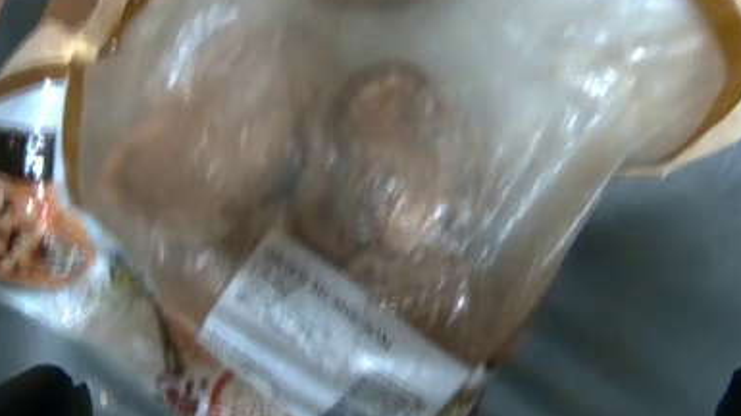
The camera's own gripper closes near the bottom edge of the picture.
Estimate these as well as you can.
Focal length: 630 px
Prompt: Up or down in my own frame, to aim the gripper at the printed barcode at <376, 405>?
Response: down

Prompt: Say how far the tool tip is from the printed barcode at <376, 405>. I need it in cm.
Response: 3.3

